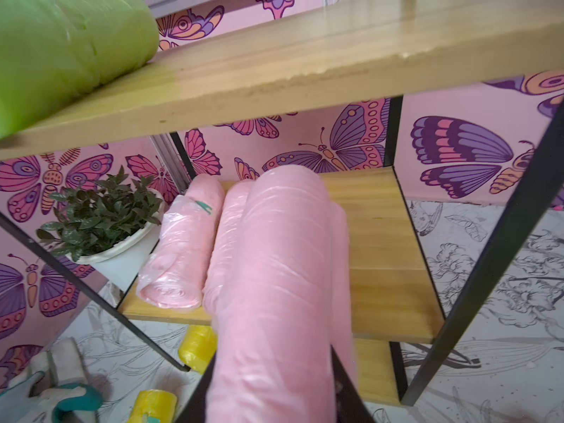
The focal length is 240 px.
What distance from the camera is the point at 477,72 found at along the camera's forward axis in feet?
0.225

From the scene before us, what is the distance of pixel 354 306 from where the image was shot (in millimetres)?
192

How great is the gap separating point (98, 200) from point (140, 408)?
0.883 feet

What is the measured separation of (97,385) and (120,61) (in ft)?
1.422

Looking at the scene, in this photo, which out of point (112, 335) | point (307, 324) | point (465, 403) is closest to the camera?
point (307, 324)

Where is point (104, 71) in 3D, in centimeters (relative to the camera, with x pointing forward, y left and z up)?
(14.4, 11.2, 8.2)

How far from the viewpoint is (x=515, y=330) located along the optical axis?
12.52 inches

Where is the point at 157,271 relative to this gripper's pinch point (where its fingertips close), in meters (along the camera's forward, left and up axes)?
(0.096, 0.100, 0.003)

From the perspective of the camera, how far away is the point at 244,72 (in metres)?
0.092

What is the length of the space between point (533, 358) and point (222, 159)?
0.657 meters

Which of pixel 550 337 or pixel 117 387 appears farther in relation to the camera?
pixel 117 387

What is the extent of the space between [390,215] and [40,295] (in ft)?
2.119

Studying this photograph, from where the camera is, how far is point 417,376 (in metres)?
0.210

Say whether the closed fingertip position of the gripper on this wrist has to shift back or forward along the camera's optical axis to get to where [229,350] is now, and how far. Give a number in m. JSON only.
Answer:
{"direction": "back", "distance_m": 0.028}

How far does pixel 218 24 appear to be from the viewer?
44.5cm

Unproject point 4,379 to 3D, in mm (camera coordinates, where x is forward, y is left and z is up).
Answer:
(419, 506, -286)

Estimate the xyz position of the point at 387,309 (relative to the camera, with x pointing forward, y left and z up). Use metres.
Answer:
(0.186, -0.080, -0.070)

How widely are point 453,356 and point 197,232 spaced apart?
343 mm

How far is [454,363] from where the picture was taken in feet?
0.997

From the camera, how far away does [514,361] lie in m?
0.296

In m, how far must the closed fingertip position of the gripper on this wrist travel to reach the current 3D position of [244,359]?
0.035

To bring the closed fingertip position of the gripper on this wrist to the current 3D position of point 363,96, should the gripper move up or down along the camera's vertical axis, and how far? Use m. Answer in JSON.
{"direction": "up", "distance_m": 0.083}

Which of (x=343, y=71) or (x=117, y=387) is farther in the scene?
(x=117, y=387)

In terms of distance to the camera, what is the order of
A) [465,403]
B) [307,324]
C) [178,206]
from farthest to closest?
1. [465,403]
2. [178,206]
3. [307,324]

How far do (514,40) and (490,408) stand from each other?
35.9cm

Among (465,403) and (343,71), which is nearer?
(343,71)

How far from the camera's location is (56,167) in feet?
1.519
